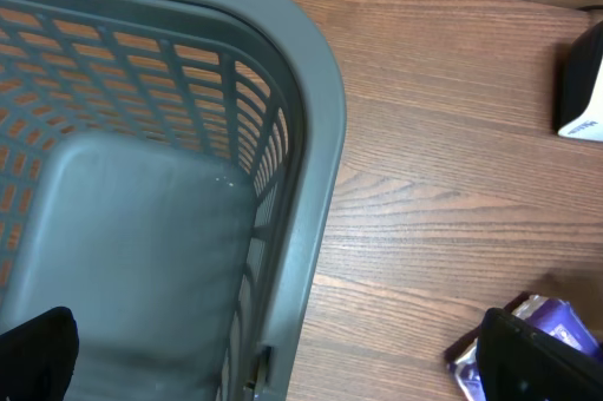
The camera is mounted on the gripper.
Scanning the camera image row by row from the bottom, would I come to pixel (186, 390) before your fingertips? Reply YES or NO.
YES
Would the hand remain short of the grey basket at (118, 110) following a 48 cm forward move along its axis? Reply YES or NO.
NO
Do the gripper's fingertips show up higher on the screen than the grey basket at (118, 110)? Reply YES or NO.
NO
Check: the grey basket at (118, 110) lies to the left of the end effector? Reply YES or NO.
YES
